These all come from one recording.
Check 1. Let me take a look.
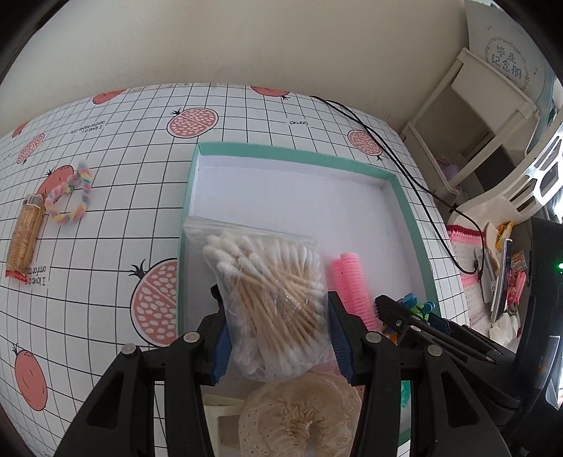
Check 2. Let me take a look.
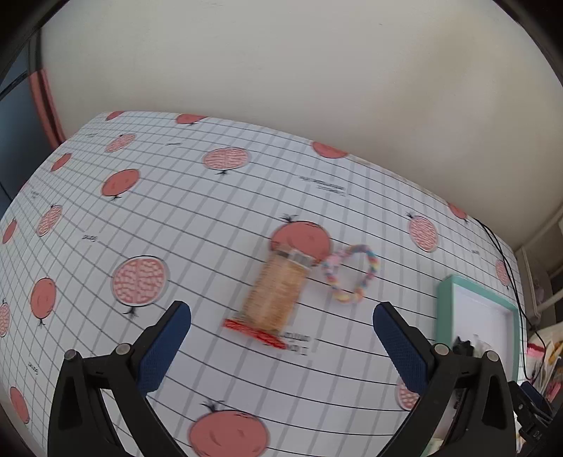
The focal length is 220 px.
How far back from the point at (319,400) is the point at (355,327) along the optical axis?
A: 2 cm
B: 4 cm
B
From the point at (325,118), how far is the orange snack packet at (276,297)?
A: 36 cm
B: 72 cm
A
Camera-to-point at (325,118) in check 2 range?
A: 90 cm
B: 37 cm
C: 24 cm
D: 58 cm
B
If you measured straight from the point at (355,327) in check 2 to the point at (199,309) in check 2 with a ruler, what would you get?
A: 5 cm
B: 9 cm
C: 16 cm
C
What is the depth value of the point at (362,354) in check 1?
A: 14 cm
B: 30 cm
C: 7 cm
C
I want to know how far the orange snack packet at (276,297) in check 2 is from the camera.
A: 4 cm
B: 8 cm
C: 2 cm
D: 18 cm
D
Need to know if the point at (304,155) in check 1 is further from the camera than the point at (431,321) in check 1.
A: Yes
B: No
A
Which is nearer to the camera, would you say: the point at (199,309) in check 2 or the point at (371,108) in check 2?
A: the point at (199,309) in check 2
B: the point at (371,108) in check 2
A
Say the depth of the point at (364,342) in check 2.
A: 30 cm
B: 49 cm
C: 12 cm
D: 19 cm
D
